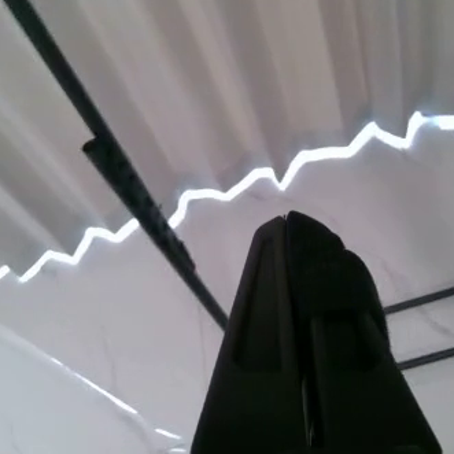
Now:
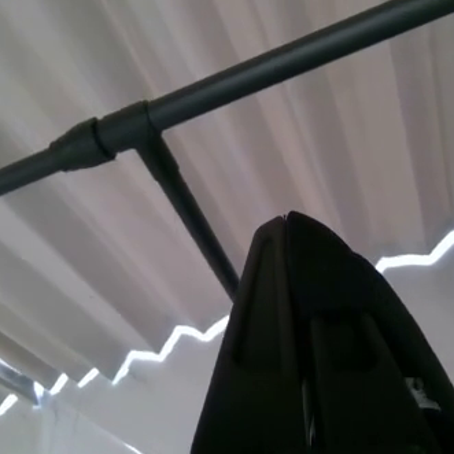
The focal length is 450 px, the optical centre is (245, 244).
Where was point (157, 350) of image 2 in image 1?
[69, 252]
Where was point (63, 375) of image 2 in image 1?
out of view
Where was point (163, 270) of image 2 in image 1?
[65, 152]
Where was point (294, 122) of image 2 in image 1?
out of view
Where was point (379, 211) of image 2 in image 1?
[292, 91]
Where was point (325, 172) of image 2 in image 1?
[230, 36]
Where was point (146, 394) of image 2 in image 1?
[53, 290]
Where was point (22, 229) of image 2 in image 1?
out of view
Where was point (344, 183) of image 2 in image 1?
[252, 52]
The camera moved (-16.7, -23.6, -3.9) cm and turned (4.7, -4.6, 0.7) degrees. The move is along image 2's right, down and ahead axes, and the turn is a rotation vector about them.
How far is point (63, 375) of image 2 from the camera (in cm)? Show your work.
In image 1: out of view, so can't triangulate
Estimated depth ≈ 170.7 cm
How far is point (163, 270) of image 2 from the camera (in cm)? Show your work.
In image 1: (65, 152)
Lens distortion: small
With the camera's turn undone = (65, 152) rotated by (-4.7, 4.6, -0.7) degrees = (107, 194)
Shift in y = 194 - 270 = -76 px
Pixels from centre = 194 - 244 = -50 px
Depth = (focal length · move down - pixels from centre · move ahead) / shift = (450 · (-23.6) - (-50) · (-3.9)) / (-76) = (-10620 - 195) / (-76) = -10815 / (-76) = 142.3 cm
